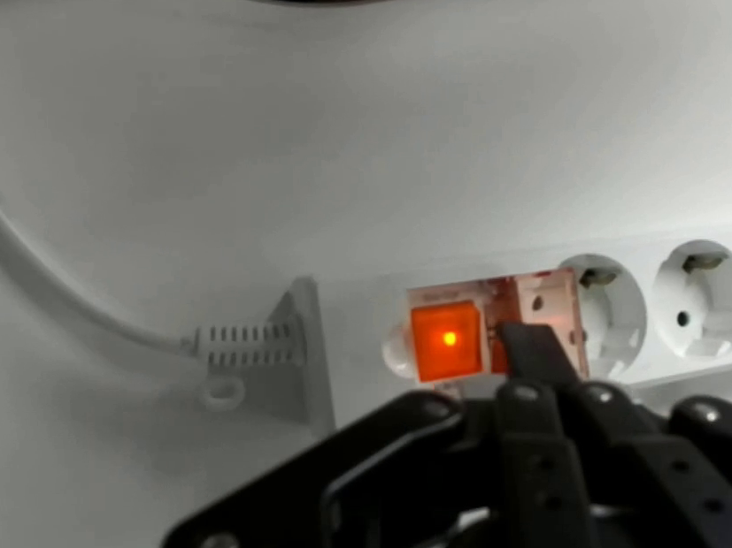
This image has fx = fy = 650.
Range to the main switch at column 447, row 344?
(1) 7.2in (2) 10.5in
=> 1
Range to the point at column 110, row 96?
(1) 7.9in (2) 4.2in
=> 1
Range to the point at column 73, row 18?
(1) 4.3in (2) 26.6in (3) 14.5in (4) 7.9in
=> 4
